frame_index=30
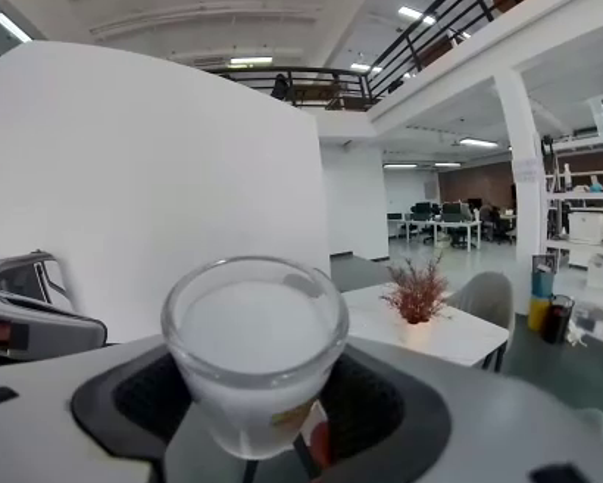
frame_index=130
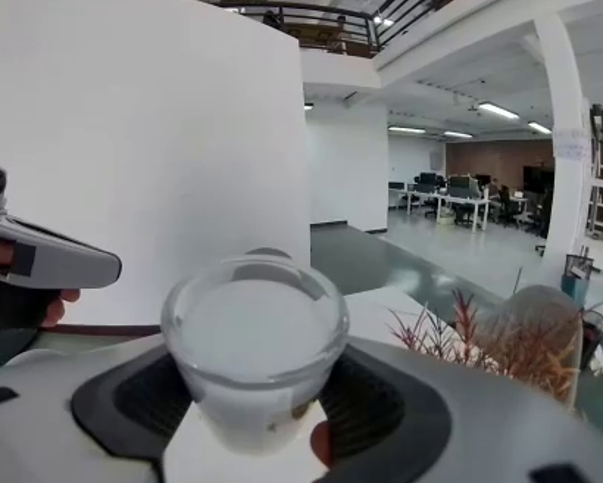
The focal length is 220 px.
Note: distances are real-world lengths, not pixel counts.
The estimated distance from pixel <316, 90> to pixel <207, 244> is 3.28m.
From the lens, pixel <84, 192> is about 0.97m away.
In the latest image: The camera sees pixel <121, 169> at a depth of 1.03m.
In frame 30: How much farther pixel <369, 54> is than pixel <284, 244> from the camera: 3.56m.
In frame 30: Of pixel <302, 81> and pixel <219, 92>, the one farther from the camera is pixel <302, 81>.
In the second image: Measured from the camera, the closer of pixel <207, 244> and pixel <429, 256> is pixel <207, 244>.
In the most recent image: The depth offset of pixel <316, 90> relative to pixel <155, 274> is 1.99m.
